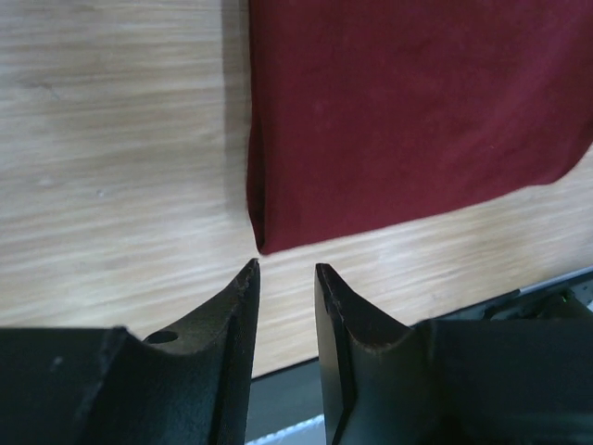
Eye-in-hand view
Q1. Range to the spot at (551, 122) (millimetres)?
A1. 227

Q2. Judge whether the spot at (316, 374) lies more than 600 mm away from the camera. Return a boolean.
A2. False

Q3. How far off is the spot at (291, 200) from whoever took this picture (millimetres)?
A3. 180

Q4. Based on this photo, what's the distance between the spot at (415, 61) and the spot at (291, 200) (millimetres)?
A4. 85

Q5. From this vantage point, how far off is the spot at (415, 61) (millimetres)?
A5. 164

